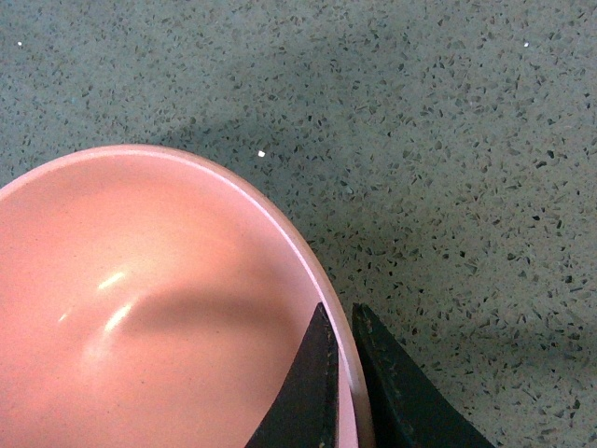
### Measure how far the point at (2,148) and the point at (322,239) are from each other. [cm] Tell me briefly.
I get 18.7 cm.

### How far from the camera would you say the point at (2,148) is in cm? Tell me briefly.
Somewhere near 20.1 cm.

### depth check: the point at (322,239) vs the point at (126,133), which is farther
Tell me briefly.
The more distant is the point at (126,133).

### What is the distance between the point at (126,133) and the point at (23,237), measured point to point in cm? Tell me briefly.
Around 8.2 cm.

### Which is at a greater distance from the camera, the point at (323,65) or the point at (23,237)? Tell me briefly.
It's the point at (323,65).

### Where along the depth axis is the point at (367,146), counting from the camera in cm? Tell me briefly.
The point at (367,146) sits about 14.4 cm away.

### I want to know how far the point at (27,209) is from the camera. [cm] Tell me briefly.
That's 10.7 cm.

